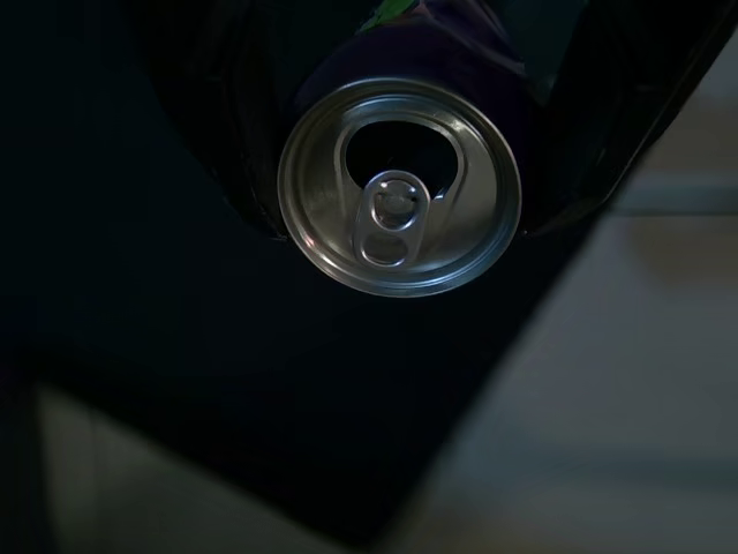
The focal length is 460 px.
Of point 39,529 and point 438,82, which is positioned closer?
point 438,82

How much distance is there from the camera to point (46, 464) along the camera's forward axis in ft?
2.73

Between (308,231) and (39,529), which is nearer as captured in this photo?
(308,231)

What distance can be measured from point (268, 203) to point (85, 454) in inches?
37.34

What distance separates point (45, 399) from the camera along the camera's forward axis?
804 millimetres

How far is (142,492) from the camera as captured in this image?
832 mm

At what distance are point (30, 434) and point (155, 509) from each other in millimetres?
263

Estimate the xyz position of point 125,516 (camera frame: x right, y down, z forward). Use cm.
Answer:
(-45.7, 43.1, 84.4)

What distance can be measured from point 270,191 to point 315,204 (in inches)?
0.43

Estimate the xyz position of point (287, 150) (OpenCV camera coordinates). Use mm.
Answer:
(-15, -25, 86)

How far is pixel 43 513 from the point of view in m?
0.85

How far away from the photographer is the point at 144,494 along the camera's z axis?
0.83 metres

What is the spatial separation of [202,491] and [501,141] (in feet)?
2.95

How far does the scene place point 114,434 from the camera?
81.1cm

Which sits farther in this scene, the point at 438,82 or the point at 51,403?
the point at 51,403

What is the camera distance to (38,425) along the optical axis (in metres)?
0.82

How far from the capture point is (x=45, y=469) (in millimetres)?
835

